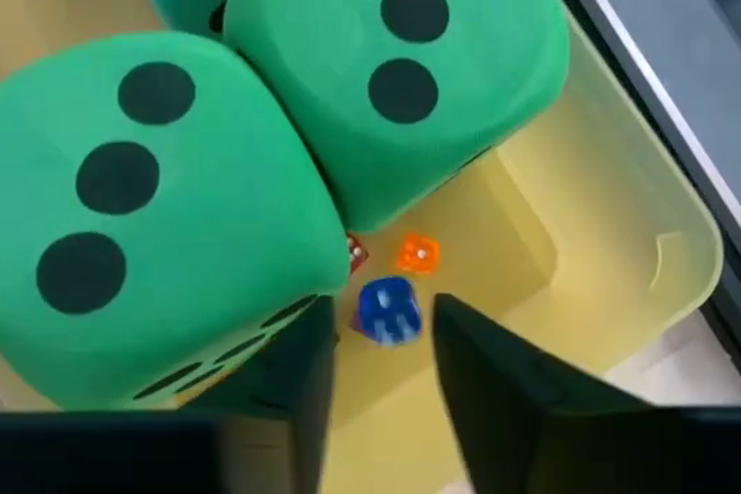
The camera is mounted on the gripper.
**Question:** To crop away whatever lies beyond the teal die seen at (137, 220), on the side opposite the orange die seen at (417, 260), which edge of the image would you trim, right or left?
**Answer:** Left

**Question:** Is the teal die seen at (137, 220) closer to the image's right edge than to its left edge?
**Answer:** No

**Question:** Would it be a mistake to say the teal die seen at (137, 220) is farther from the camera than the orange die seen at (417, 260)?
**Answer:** Yes

